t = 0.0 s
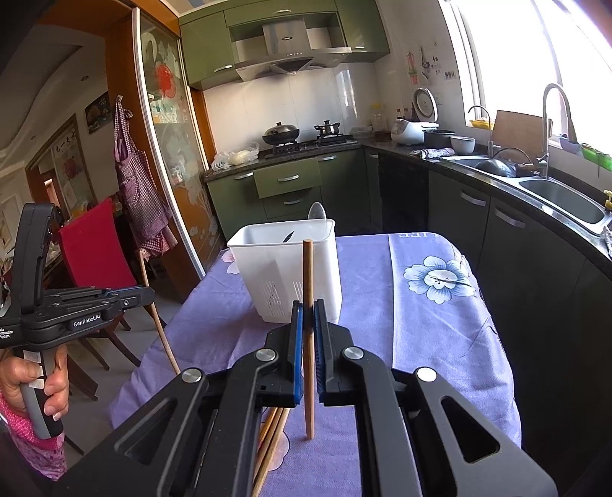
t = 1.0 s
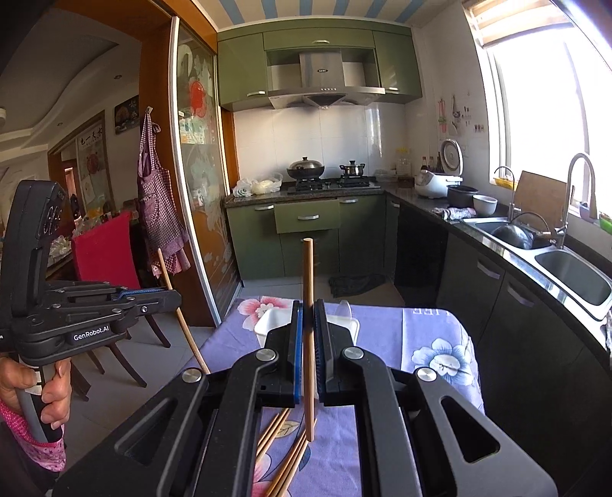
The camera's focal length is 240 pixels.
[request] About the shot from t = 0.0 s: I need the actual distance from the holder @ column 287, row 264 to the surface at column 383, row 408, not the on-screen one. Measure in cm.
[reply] 25.5 cm or so.
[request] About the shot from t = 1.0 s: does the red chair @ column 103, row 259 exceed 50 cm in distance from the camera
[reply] yes
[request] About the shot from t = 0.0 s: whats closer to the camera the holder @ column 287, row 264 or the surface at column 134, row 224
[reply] The holder @ column 287, row 264 is closest.
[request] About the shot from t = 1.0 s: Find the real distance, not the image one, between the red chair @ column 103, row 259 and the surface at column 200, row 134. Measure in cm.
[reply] Best guess: 102.9 cm.
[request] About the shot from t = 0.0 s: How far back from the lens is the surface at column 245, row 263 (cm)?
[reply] 31.9 cm from the camera.
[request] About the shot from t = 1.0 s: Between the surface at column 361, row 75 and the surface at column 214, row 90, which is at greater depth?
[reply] The surface at column 361, row 75 is further away.
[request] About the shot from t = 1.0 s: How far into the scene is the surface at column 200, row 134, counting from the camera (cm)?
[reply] Somewhere near 136.2 cm.
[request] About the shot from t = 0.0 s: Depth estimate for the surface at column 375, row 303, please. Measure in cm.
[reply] The surface at column 375, row 303 sits about 37.7 cm away.
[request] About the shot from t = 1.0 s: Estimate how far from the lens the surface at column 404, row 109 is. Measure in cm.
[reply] 193.3 cm or so.
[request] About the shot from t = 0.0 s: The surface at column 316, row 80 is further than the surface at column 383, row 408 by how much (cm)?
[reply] 177.7 cm.
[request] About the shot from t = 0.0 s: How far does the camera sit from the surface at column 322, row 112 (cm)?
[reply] The camera is 199.2 cm from the surface at column 322, row 112.
